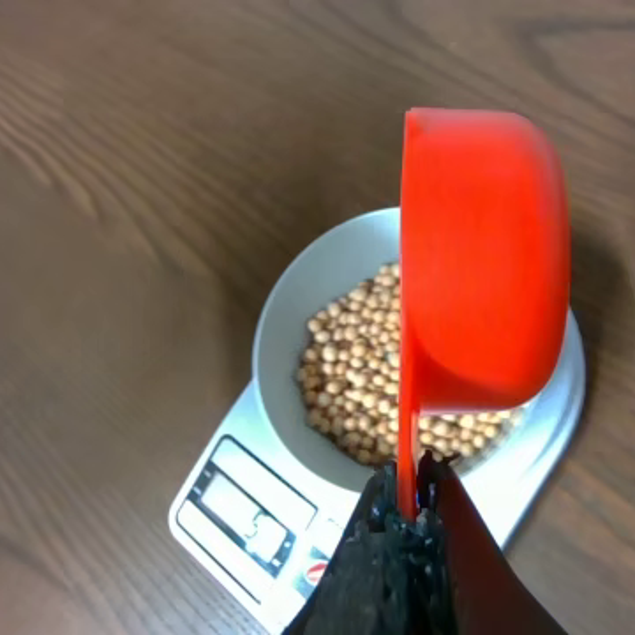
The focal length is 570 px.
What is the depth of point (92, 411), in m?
0.358
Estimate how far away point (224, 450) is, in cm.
30.1
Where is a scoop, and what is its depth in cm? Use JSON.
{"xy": [485, 226], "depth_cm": 9.2}
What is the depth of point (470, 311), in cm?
9.3
